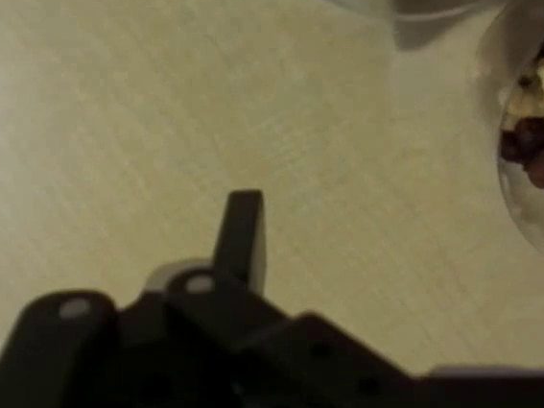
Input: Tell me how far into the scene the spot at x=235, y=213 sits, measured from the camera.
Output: 145 millimetres
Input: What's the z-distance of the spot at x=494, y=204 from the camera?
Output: 260 millimetres
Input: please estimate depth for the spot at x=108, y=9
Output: 218 millimetres
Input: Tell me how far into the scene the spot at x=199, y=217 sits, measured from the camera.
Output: 252 millimetres
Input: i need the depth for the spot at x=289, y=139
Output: 242 millimetres
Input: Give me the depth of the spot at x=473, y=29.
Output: 230 millimetres
